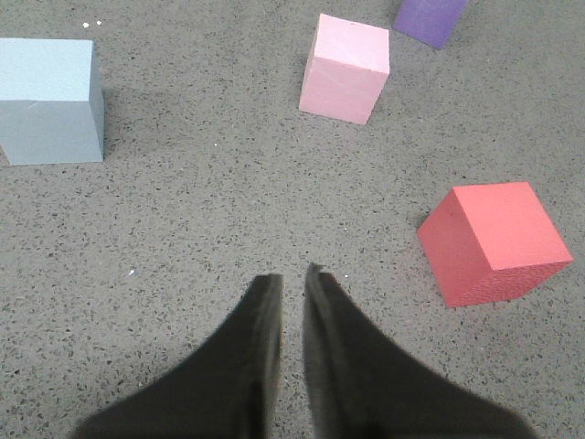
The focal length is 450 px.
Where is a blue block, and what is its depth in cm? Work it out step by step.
Pixel: (51, 100)
Edges: (52, 39), (52, 163)
Apparent span = 163 - 39 = 124 px
Real span ≈ 8.3 cm
Depth = focal length * real span / apparent span = 450 * 8.3 / 124 = 30.1 cm
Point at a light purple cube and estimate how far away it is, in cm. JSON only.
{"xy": [427, 20], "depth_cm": 47.7}
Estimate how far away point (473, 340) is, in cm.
30.3
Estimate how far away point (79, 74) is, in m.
0.29
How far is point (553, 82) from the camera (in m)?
0.50
